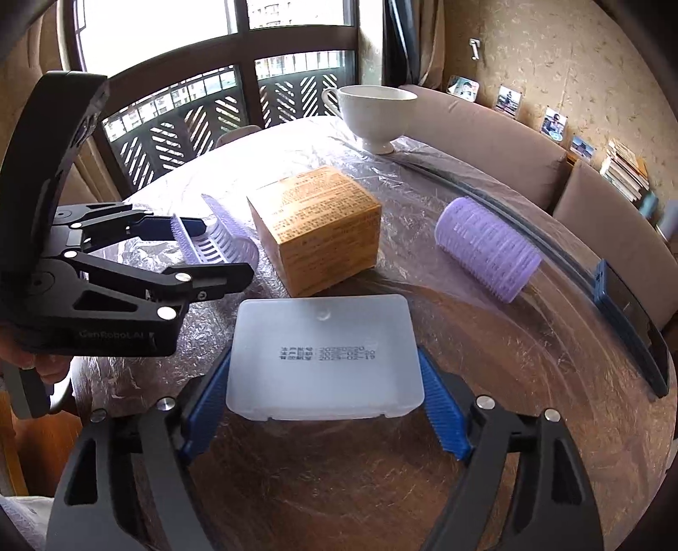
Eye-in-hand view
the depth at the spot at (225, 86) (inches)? Its depth is about 33.3in.
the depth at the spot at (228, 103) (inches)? Its depth is about 36.0in.
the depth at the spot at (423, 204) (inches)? Its depth is about 7.8in.
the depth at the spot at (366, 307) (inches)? Its depth is about 4.5in.
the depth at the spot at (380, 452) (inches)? Its depth is about 3.8in.
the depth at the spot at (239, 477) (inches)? Its depth is about 3.6in.
